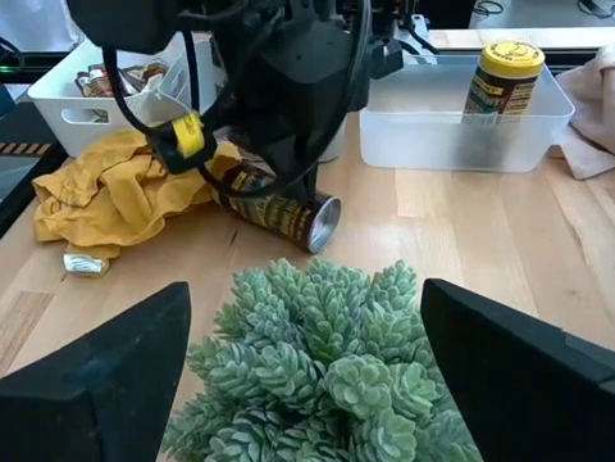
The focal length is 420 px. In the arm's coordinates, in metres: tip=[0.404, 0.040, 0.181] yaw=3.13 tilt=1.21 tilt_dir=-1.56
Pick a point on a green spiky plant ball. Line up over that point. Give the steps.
Green spiky plant ball: pixel (318, 371)
Spot straight below the gripper: (304, 393)
Gap right in the image ≈ 0.005 m
Gap up in the image ≈ 0.008 m
Image right, in the arm's axes = (cos(yaw), sin(yaw)) = (cos(3.13), sin(3.13)) = (-1.000, 0.012)
Image up, in the arm's axes = (-sin(yaw), cos(yaw)) = (-0.012, -1.000)
Move = gap right × image right + gap up × image up = 0.005 × (-1.000, 0.012) + 0.008 × (-0.012, -1.000) = (-0.005, -0.008) m
Goal = tip + move = (0.404, 0.040) + (-0.005, -0.008) = (0.399, 0.032) m
Length of the move = √((-0.005)² + (-0.008)²) = 0.009 m
Lined up before moving (within 0.02 m)? 0.009 < 0.02, so yes
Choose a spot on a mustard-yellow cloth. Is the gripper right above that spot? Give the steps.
Mustard-yellow cloth: pixel (109, 196)
Spot straight below the gripper: (304, 393)
Gap right in the image ≈ -0.155 m
Gap up in the image ≈ 0.224 m
Image right, in the arm's axes = (cos(yaw), sin(yaw)) = (cos(3.13), sin(3.13)) = (-1.000, 0.012)
Image up, in the arm's axes = (-sin(yaw), cos(yaw)) = (-0.012, -1.000)
Move = gap right × image right + gap up × image up = -0.155 × (-1.000, 0.012) + 0.224 × (-0.012, -1.000) = (0.152, -0.226) m
Goal = tip + move = (0.404, 0.040) + (0.152, -0.226) = (0.556, -0.186) m
Length of the move = √(0.152² + (-0.226)²) = 0.272 m
Lined up (within 0.02 m)? 0.272 ≥ 0.02, so no
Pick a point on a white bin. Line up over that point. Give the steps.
White bin: pixel (417, 134)
Spot straight below the gripper: (304, 393)
Gap right in the image ≈ 0.126 m
Gap up in the image ≈ 0.283 m
Image right, in the arm's axes = (cos(yaw), sin(yaw)) = (cos(3.13), sin(3.13)) = (-1.000, 0.012)
Image up, in the arm's axes = (-sin(yaw), cos(yaw)) = (-0.012, -1.000)
Move = gap right × image right + gap up × image up = 0.126 × (-1.000, 0.012) + 0.283 × (-0.012, -1.000) = (-0.129, -0.281) m
Goal = tip + move = (0.404, 0.040) + (-0.129, -0.281) = (0.275, -0.241) m
Length of the move = √((-0.129)² + (-0.281)²) = 0.309 m
Lined up before moving (within 0.02 m)? 0.309 ≥ 0.02, so no
